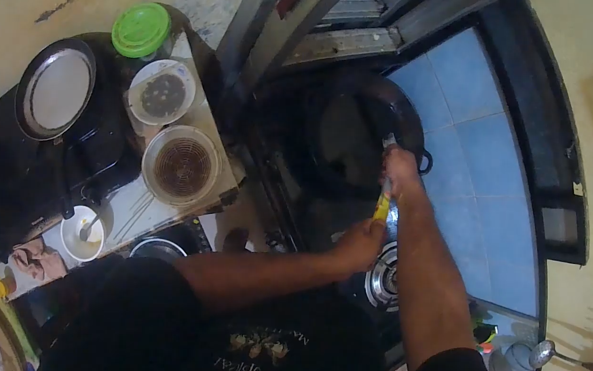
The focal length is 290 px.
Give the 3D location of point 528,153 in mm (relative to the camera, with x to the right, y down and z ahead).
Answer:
(486, -73, 474)

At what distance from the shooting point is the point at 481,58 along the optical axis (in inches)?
19.20

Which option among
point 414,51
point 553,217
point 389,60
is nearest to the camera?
point 553,217

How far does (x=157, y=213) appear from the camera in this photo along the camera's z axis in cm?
61.8

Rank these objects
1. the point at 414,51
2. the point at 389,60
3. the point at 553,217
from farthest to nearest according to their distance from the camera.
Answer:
the point at 389,60 > the point at 414,51 > the point at 553,217

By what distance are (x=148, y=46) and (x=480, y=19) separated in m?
0.687

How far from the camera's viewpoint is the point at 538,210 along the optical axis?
47.9 cm

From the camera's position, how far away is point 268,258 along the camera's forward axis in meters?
0.366

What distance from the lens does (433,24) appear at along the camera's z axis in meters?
0.551

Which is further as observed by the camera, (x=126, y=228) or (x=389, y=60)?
(x=389, y=60)

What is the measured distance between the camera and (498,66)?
0.455 m

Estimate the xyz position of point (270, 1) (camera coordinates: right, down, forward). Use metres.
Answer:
(-0.052, -0.343, 0.468)

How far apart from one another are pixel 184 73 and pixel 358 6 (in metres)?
0.465

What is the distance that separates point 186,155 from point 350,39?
0.474 metres

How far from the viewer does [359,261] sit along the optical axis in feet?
1.382

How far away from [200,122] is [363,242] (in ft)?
1.475

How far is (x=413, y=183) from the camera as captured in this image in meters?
0.447

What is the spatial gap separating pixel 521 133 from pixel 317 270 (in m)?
0.496

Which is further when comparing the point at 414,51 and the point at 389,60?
the point at 389,60

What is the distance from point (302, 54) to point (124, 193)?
1.691 feet

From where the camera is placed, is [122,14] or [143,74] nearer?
[122,14]

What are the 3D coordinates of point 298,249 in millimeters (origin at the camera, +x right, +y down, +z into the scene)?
(6, 175, 799)

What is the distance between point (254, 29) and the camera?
56.7 centimetres
